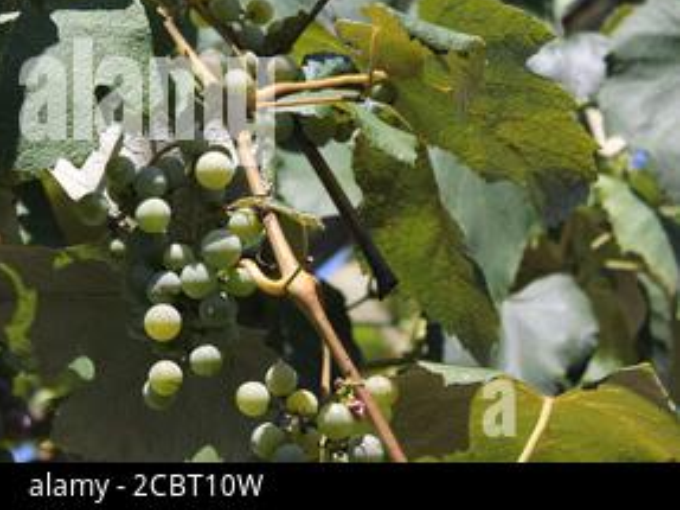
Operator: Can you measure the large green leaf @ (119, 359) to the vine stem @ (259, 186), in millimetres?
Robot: 140 millimetres.
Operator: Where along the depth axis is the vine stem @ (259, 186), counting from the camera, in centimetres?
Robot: 111.0 centimetres.
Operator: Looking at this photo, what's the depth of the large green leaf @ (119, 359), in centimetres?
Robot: 121.3 centimetres.
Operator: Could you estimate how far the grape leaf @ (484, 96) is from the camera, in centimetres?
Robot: 121.8 centimetres.
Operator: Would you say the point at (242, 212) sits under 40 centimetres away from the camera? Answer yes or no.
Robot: No.
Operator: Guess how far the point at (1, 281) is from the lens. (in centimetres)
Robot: 127.5 centimetres.
